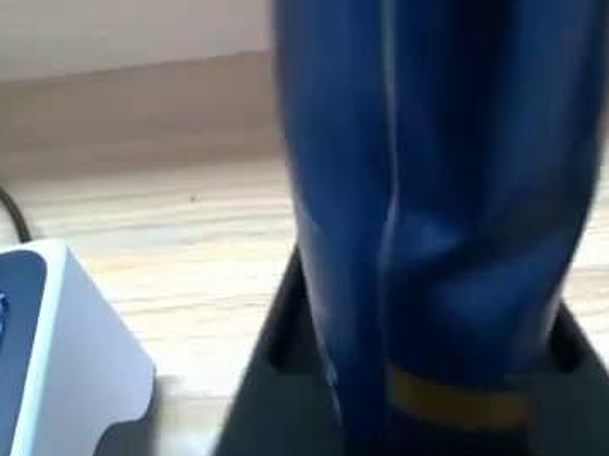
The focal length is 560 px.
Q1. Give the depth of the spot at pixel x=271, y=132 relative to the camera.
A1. 311 mm.

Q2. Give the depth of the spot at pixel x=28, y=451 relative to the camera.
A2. 123 mm.

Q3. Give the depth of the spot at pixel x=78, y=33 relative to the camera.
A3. 406 mm.

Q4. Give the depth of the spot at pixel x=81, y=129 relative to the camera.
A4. 360 mm.

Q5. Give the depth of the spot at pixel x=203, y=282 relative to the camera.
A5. 240 mm.

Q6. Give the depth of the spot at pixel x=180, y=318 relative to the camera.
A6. 228 mm.

